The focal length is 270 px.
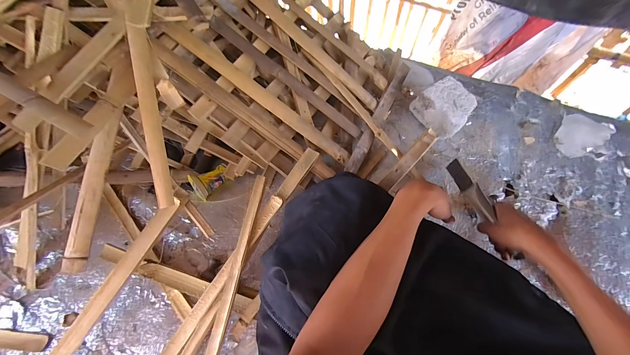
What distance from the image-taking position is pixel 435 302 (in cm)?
36.9

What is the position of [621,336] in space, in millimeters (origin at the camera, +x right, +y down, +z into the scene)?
(339, 175, 295)

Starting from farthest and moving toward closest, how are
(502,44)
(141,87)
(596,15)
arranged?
(502,44), (596,15), (141,87)

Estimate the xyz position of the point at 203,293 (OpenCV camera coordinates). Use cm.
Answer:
(-21.6, 22.6, 51.8)

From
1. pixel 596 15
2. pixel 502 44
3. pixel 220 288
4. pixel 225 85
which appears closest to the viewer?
pixel 220 288

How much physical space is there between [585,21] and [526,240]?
1.009m

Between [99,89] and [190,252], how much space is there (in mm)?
375

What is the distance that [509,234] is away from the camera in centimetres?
43.7

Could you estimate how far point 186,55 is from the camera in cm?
55.7

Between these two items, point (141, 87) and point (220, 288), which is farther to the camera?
point (220, 288)

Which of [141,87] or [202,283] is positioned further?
[202,283]

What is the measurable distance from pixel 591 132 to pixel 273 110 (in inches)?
32.24

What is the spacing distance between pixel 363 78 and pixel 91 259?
0.773m

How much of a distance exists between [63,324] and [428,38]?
1.788m

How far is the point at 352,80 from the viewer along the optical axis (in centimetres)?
68.3

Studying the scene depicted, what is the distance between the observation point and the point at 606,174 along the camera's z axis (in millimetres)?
644

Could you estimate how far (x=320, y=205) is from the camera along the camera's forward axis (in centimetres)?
42.7

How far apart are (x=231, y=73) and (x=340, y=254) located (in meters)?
0.439

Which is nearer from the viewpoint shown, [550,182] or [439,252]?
[439,252]

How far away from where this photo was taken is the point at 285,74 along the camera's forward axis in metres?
0.611

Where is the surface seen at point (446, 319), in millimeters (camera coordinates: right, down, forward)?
(176, 189, 358)

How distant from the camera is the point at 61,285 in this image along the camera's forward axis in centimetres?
54.7

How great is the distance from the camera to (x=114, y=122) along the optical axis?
50.0cm
